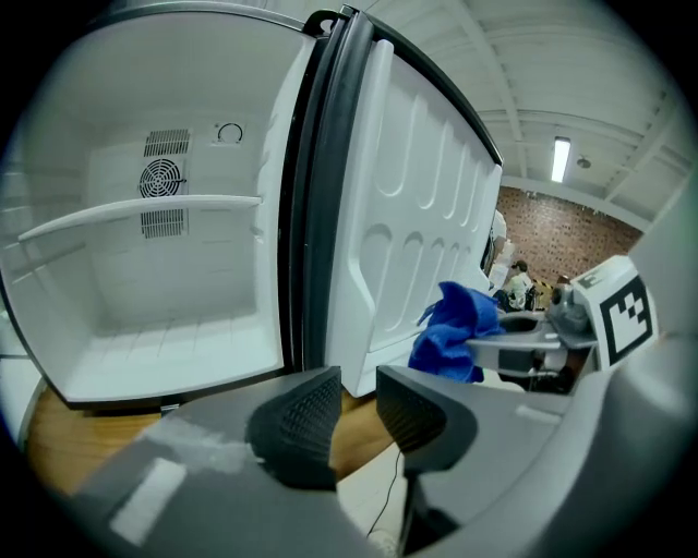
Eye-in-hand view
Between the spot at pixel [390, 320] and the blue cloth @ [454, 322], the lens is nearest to the blue cloth @ [454, 322].
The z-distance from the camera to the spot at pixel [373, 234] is 16.3 cm.
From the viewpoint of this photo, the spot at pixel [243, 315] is 28.5 cm away.
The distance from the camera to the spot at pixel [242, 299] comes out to 32.4 cm.
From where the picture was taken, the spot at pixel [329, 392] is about 9.6 cm away.
